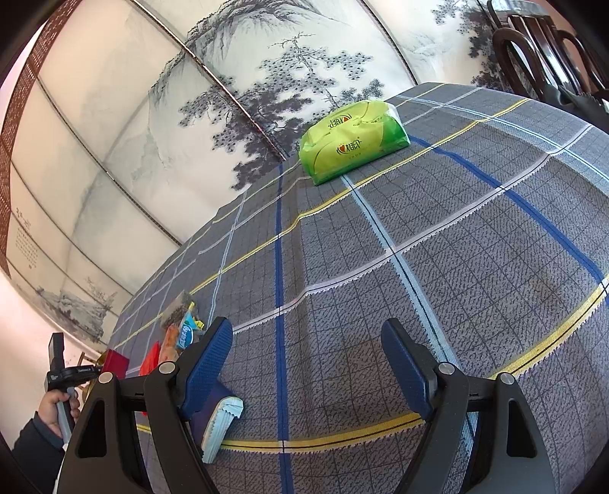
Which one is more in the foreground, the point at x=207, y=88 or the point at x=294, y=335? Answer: the point at x=294, y=335
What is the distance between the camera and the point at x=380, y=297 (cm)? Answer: 14.3 cm
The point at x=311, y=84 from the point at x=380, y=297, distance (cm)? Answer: 61.5 cm
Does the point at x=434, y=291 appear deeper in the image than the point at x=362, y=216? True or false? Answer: false
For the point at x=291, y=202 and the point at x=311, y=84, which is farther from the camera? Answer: the point at x=311, y=84
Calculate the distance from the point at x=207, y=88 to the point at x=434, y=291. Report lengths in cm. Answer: 67.8 cm
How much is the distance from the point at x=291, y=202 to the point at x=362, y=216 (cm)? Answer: 13.7 cm
